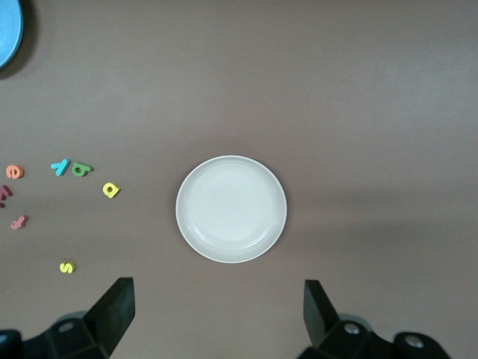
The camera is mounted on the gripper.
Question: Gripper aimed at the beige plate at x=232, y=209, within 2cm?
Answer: no

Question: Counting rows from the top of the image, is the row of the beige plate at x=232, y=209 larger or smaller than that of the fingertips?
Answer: smaller

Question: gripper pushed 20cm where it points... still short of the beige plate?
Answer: yes

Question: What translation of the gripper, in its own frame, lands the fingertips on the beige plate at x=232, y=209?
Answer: 0.1cm left, 3.6cm down and 37.1cm forward

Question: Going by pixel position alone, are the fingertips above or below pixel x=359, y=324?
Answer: above

